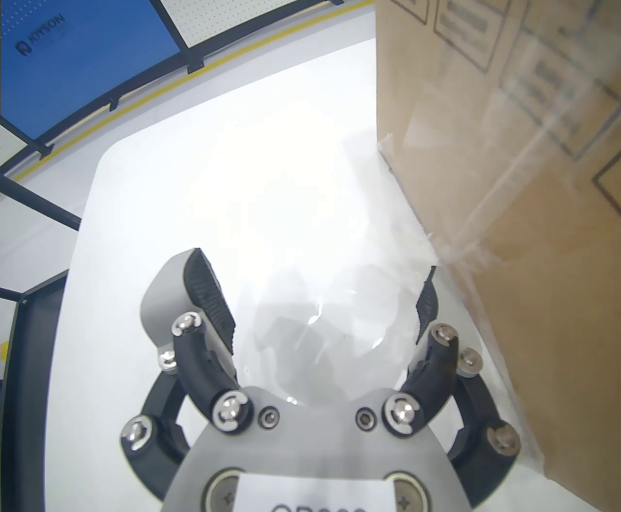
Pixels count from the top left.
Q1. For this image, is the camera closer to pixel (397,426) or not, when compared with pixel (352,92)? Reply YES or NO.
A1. YES

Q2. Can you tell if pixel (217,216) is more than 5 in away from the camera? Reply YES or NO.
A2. YES

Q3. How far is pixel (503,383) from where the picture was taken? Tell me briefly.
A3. Around 4.7 in.

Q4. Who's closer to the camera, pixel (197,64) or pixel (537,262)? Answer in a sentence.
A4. Pixel (537,262) is closer.

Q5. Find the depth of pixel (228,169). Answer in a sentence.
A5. The depth is 9.0 in.

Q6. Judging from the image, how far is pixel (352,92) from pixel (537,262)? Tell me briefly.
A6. About 9.3 in apart.

